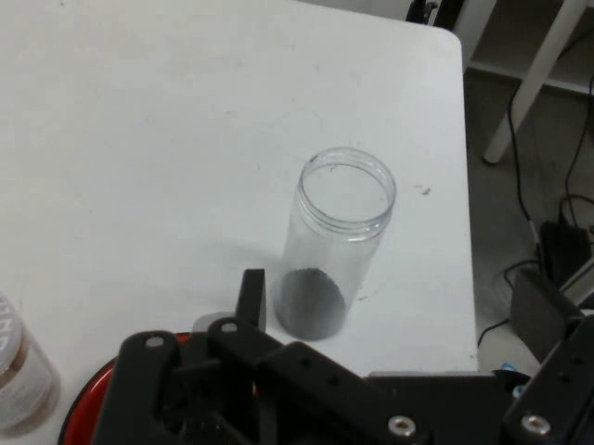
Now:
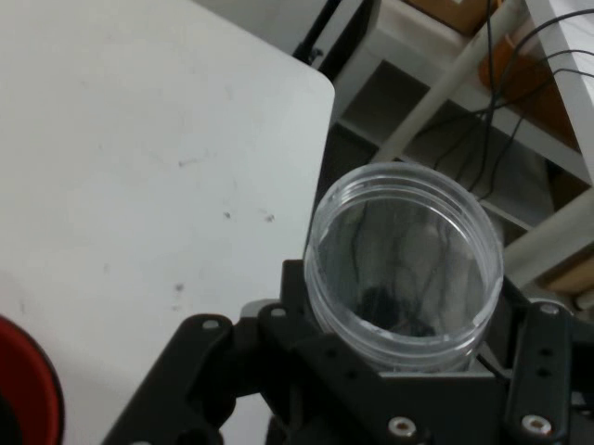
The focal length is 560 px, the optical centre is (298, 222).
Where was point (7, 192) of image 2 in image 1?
[196, 229]
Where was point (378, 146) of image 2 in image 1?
[520, 78]
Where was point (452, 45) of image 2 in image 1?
out of view
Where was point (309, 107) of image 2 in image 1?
[438, 67]
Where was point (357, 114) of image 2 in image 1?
[489, 51]
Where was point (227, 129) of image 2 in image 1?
[363, 116]
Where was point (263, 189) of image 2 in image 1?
[412, 164]
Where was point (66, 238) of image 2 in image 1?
[253, 257]
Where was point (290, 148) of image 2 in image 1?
[429, 116]
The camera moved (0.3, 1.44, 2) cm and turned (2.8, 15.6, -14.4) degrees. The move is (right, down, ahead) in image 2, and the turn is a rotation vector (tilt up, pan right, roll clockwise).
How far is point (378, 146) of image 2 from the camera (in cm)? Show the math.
Match in image 1: (520, 78)
Lens distortion: small
Corrected for the turn = (520, 78) rotated by (-2.8, -15.6, 14.4) degrees = (380, 152)
Disparity in y = 152 − 146 = 6 px, too small to triangulate
Depth by eye ≈ 128.5 cm
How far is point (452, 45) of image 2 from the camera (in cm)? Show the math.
Match in image 1: out of view, so can't triangulate
Depth by eye ≈ 118.9 cm
